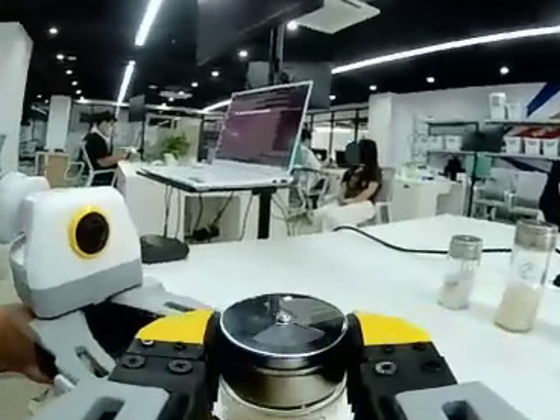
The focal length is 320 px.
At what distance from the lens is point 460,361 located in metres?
0.240

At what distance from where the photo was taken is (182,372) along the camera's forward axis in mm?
71

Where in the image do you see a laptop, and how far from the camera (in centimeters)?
(257, 128), 84.0 centimeters

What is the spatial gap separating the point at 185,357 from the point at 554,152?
4922 mm

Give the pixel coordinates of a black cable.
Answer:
(413, 250)

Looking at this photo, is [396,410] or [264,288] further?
[264,288]

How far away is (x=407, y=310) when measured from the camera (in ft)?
1.175

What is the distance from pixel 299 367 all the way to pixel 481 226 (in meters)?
1.013

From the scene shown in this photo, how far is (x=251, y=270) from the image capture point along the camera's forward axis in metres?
0.482

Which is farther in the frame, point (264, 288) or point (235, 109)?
point (235, 109)

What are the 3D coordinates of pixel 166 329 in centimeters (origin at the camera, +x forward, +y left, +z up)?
(9.1, 3.5, -3.8)

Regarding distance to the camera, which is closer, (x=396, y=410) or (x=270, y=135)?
(x=396, y=410)

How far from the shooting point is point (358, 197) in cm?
254.0

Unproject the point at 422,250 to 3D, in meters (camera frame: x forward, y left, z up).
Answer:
(0.595, -0.283, -0.088)

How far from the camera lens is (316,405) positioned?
9.6 centimetres

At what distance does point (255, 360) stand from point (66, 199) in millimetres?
115

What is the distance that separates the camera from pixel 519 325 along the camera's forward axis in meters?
0.264

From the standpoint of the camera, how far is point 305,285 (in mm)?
438

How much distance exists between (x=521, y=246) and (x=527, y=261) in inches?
0.75
